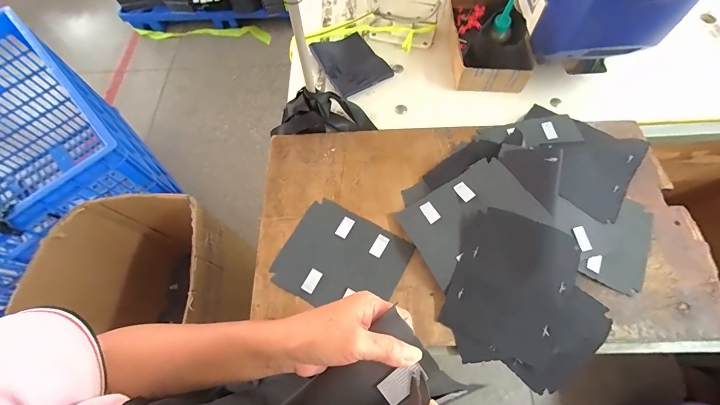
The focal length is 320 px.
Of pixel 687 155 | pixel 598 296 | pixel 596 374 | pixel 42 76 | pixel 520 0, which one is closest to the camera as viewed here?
pixel 598 296

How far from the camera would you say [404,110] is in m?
0.67

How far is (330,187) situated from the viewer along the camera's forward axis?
59.0cm

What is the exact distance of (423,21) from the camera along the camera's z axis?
69.8cm

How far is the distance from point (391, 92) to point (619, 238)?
1.614 feet

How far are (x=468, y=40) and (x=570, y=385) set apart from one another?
3.935 ft

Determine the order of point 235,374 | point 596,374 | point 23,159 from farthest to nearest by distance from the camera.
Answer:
1. point 23,159
2. point 596,374
3. point 235,374

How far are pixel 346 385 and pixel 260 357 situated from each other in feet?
0.24

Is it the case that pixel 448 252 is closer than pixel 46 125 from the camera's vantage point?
Yes

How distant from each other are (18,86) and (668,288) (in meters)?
2.69

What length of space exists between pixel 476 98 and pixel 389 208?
0.32 metres

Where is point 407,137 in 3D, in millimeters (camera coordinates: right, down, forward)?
(95, -130, 631)

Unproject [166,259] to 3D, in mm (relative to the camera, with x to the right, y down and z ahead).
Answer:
(-706, 206, 1160)

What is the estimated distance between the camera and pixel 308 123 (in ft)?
2.06

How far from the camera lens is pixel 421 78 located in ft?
2.27

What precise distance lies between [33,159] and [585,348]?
2698 millimetres

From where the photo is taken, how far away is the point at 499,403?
1.11 metres

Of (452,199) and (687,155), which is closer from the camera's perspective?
(452,199)

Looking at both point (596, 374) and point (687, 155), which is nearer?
point (687, 155)

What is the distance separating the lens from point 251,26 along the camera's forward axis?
2.08 metres

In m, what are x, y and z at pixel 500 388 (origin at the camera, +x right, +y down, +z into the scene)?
(0.496, 0.657, 1.122)

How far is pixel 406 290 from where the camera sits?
0.51 meters

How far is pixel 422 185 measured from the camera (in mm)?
571
